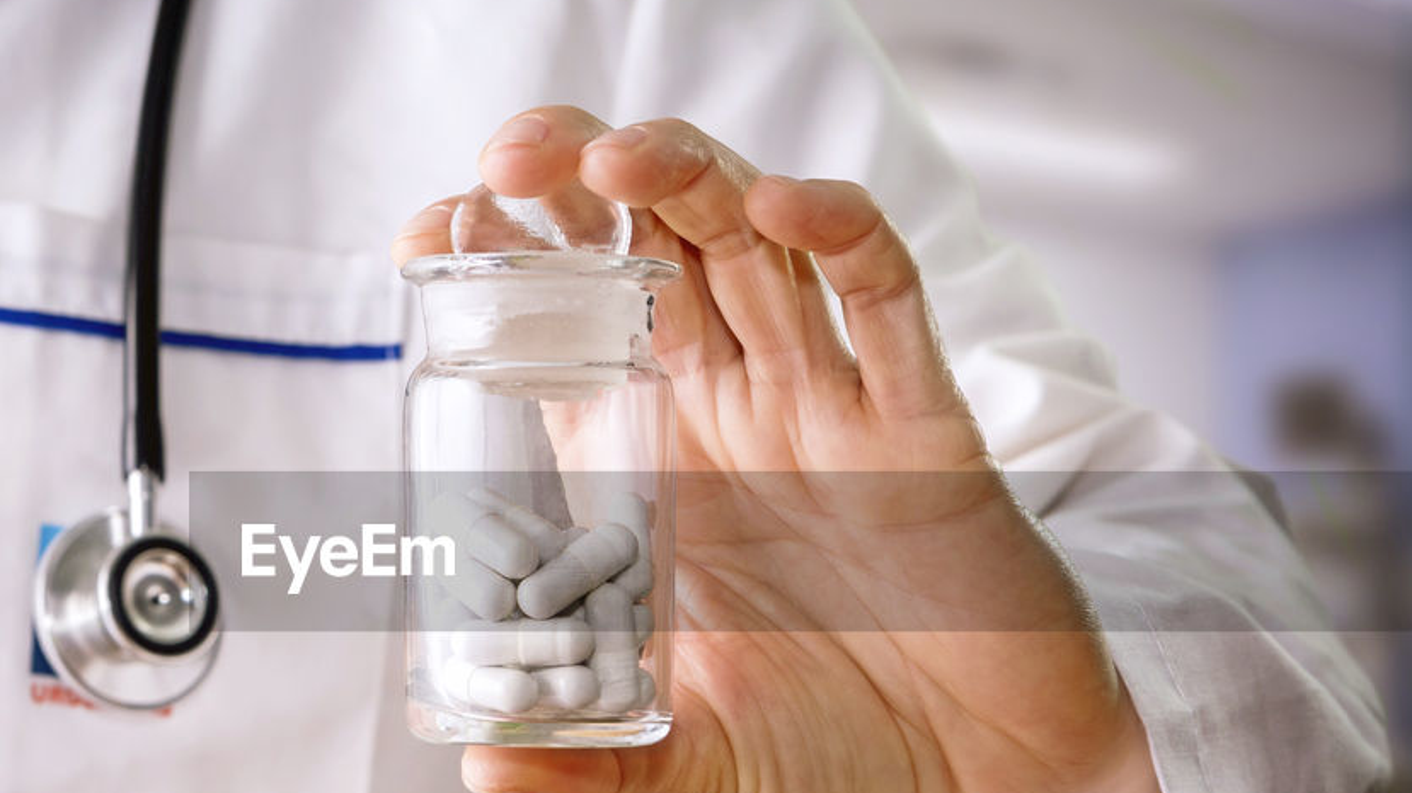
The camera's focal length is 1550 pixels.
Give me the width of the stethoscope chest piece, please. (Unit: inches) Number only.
1.5
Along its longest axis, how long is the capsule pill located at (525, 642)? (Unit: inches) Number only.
0.9
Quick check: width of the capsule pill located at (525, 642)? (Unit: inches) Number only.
0.3
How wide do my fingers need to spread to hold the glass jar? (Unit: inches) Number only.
1.8
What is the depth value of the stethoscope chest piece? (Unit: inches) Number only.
11.1
